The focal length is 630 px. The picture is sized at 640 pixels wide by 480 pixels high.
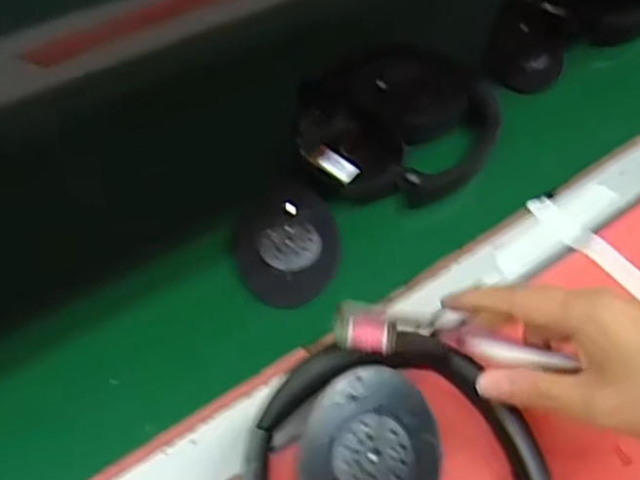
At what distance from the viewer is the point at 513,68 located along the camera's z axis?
541mm

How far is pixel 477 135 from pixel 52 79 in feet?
1.122

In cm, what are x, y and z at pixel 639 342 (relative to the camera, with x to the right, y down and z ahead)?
(14.7, 4.7, 28.5)

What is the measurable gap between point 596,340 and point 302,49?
1.109 feet

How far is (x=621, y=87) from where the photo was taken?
580 mm

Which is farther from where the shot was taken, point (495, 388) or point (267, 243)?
point (267, 243)

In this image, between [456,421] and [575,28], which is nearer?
[456,421]

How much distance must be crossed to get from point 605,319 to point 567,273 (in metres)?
0.143

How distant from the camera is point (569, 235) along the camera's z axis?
44.7 centimetres

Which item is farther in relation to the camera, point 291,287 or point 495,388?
point 291,287

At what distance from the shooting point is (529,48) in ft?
1.794

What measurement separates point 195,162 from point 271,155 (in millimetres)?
74

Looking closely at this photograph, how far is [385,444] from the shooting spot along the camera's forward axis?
0.311 m

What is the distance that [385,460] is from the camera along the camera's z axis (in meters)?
0.308

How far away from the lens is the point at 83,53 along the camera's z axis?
530 millimetres

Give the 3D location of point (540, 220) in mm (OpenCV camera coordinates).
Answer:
(161, -14, 458)

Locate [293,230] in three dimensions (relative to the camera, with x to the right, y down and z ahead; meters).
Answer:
(-0.018, -0.006, 0.428)

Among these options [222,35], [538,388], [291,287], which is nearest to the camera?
[538,388]

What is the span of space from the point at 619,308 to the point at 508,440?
9.2 centimetres

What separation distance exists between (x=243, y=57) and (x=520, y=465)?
14.95 inches

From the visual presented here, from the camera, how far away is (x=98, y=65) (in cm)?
51.4

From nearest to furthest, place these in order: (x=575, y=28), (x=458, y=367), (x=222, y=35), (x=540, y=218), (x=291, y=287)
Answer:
(x=458, y=367), (x=291, y=287), (x=540, y=218), (x=222, y=35), (x=575, y=28)

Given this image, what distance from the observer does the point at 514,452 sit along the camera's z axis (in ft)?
1.078
